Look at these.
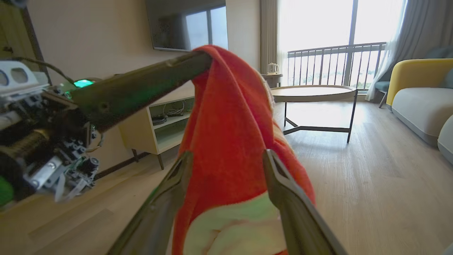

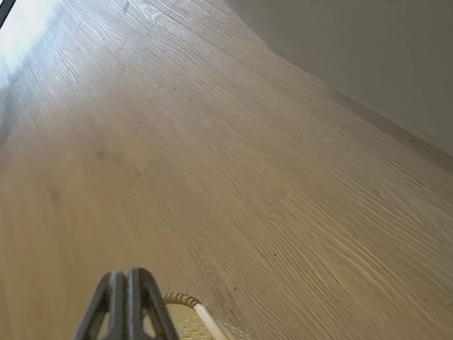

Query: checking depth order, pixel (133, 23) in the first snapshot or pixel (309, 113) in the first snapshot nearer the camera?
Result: Pixel (133, 23) in the first snapshot
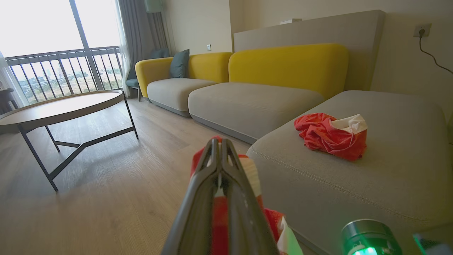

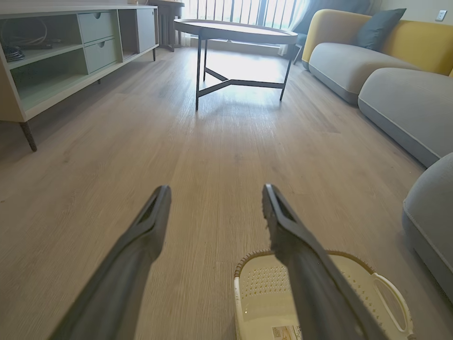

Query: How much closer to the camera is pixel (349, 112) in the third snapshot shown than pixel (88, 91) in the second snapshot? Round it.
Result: 0.3 metres
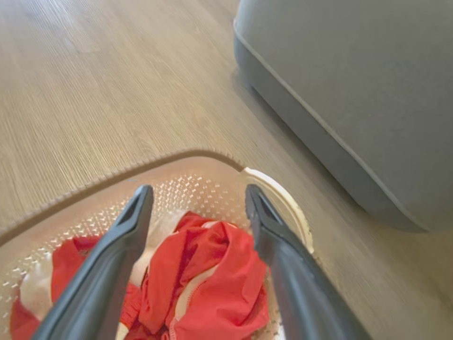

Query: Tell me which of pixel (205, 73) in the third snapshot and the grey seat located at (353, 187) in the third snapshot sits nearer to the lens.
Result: The grey seat located at (353, 187) in the third snapshot
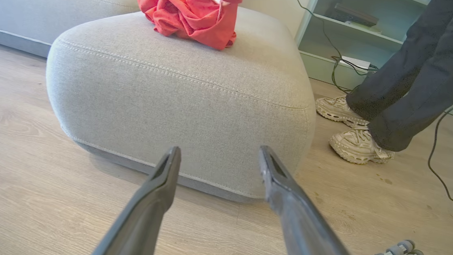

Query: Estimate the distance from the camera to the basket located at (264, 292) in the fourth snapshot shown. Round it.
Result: 0.5 metres
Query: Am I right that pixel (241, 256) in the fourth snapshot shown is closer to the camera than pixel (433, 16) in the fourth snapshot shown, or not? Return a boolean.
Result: True
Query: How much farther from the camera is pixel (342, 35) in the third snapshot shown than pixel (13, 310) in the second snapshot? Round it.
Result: 0.4 metres
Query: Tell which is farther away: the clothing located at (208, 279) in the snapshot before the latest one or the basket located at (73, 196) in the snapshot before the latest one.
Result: The clothing
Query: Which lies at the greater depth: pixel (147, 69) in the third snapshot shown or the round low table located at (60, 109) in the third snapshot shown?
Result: Pixel (147, 69) in the third snapshot shown
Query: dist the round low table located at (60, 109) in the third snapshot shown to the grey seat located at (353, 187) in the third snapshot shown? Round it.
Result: 1.4 metres
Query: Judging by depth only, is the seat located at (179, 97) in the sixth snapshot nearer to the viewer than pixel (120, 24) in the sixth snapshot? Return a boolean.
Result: True
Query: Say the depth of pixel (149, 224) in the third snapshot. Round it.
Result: 0.8 metres
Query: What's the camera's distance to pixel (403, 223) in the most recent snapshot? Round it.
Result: 0.6 metres
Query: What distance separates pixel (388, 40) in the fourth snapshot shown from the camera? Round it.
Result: 2.1 metres
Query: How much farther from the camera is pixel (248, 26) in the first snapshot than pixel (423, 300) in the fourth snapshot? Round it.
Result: 2.4 metres
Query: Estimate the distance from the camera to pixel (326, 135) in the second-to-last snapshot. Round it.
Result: 0.4 metres
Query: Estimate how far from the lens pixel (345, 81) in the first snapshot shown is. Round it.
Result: 3.1 metres
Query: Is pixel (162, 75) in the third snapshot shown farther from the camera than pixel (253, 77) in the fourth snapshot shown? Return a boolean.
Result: True
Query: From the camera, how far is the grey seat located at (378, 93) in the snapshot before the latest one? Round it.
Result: 0.4 metres
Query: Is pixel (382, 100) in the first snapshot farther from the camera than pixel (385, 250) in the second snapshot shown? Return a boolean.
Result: True
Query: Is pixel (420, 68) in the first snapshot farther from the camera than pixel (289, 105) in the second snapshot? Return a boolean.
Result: True
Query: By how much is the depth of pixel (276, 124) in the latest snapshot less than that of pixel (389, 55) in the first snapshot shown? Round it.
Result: 2.2 metres
